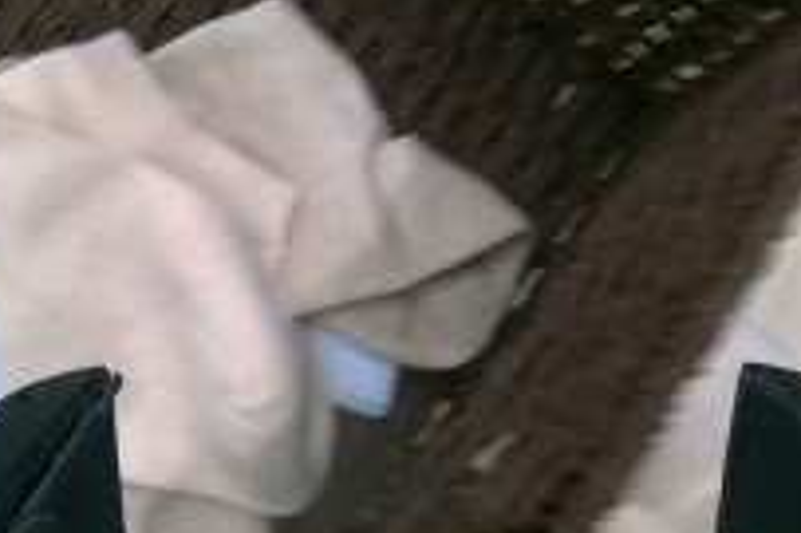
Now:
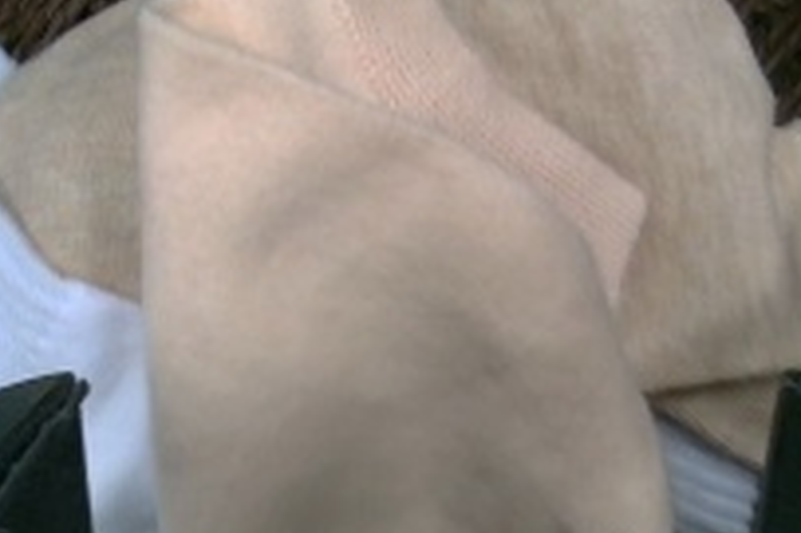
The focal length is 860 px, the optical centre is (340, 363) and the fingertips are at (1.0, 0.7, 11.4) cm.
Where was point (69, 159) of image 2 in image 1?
out of view
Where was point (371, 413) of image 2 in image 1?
[116, 325]
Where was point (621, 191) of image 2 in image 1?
[277, 186]
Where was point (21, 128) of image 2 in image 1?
out of view
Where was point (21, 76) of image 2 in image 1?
out of view
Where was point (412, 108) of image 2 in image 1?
[137, 143]
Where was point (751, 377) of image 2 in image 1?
[369, 297]
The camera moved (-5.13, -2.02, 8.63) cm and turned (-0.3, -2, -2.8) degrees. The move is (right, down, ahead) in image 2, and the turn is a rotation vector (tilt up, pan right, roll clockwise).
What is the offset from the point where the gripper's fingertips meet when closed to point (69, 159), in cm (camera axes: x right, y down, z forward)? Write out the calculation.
Match in image 1: out of view, so can't triangulate
Depth by eye: about 12.9 cm
Right of the camera = (x - centre x) * depth / focal length = (69 - 340) * 12.9 / 860 = -4.1 cm
Down from the camera = (y - centre y) * depth / focal length = (159 - 363) * 12.9 / 860 = -3.1 cm
Offset = (right, down, depth) - fingertips = (-4.1, -3.1, 12.9) - (1.0, 0.7, 11.4) = (-5.1, -3.8, 1.5) cm
Between the fingers? no
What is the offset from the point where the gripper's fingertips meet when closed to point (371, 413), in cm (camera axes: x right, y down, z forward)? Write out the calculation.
Match in image 1: (116, 325)
Lens distortion: small
Without the rotation = (116, 325) rotated by (0.3, 2, 2.8) degrees = (150, 311)
Parallax in x = 150 - 371 = -221 px
Pixels from centre = 150 - 340 = -190 px
Depth = (focal length * move right - pixels from centre * move ahead) / parallax = (860 * (-5.13) - (-190) * 8.63) / (-221) = (-4411.8 - (-1639.7)) / (-221) = -2772.1 / (-221) = 12.5 cm
Right of the camera = (x - centre x) * depth / focal length = (371 - 340) * 12.5 / 860 = 0.5 cm
Down from the camera = (y - centre y) * depth / focal length = (413 - 363) * 12.5 / 860 = 0.7 cm
Offset = (right, down, depth) - fingertips = (0.5, 0.7, 12.5) - (1.0, 0.7, 11.4) = (-0.5, 0.0, 1.1) cm
Between the fingers? maybe
